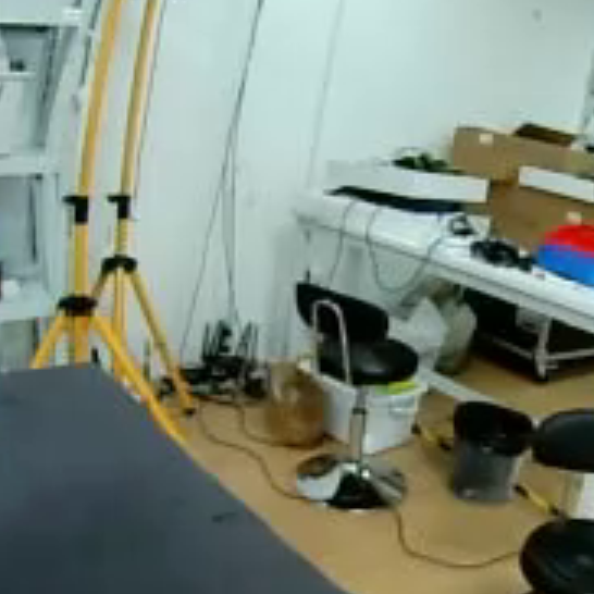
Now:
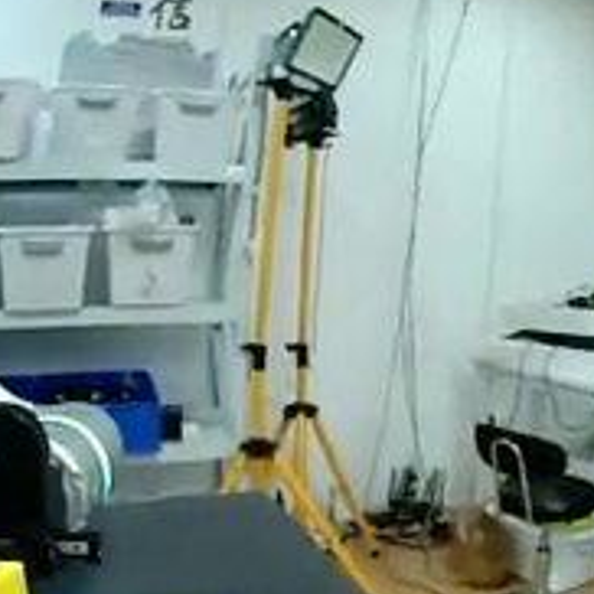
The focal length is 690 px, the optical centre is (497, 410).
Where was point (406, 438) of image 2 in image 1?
[221, 292]
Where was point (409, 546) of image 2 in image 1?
[223, 403]
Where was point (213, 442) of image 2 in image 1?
[31, 300]
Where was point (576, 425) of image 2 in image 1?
[394, 287]
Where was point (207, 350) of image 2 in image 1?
[27, 202]
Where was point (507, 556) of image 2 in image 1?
[322, 416]
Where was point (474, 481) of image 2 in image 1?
[289, 337]
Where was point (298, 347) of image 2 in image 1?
[120, 198]
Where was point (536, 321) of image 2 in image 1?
[362, 179]
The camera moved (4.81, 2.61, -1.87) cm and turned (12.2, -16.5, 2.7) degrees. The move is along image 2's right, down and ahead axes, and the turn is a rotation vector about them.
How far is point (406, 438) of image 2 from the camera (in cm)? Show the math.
In image 1: (221, 292)
Lens distortion: too large to triangulate
Depth ~ 290.5 cm
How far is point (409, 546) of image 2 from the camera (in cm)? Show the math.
In image 1: (223, 403)
Lens distortion: too large to triangulate
Depth ~ 269.2 cm
